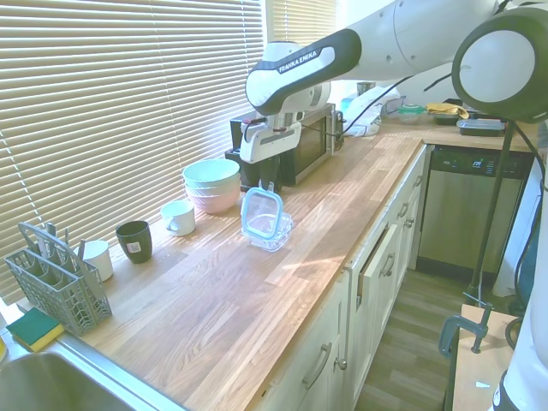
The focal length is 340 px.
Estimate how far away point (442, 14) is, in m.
0.404
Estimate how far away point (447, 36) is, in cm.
41.4
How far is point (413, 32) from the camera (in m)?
0.433
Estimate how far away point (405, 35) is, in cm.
44.2
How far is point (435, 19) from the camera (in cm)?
41.0
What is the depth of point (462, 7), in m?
0.388
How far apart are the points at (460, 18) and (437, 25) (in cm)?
2.5
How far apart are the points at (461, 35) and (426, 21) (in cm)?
4.5
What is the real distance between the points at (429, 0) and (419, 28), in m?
0.031
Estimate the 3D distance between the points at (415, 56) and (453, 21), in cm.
5.9
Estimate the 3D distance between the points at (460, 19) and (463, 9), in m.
0.010
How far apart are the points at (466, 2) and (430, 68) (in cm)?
9.7
